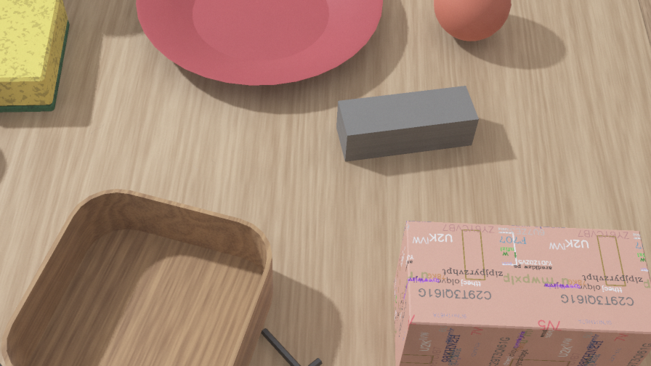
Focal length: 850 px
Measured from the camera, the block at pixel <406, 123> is 56 centimeters away.
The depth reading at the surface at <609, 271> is 45 centimeters.
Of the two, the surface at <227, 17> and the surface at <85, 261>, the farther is the surface at <227, 17>.
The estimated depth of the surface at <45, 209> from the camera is 54 centimeters.
